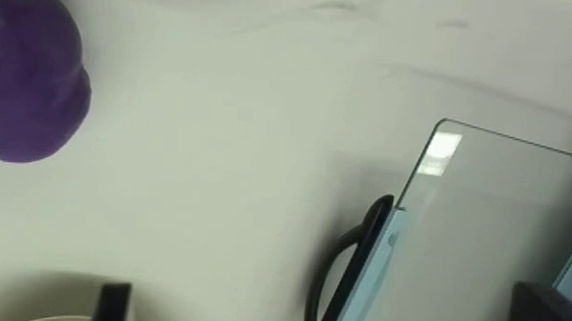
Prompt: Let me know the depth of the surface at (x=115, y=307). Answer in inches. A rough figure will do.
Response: Approximately 5in.

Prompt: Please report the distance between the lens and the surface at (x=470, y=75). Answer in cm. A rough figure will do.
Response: Roughly 44cm from the viewpoint.

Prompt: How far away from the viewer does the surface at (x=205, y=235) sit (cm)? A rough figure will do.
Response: Its depth is about 43cm.

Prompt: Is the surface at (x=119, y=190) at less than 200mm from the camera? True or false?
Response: False.

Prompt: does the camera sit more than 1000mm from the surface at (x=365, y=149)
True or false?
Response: False.

